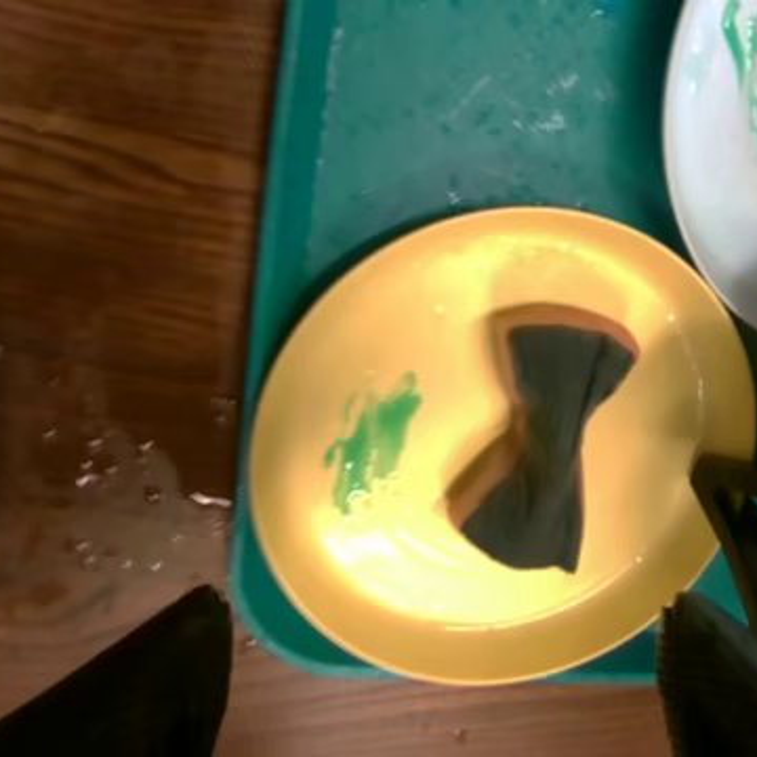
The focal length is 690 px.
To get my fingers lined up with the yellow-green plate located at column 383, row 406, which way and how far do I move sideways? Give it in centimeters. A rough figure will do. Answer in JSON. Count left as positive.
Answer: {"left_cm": 2}
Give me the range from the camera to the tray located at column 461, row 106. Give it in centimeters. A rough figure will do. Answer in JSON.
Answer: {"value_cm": 23}
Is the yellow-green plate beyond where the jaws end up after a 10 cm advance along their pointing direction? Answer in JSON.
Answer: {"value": true}
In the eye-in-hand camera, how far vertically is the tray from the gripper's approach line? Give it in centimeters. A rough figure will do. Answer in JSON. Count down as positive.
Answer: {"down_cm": -5}
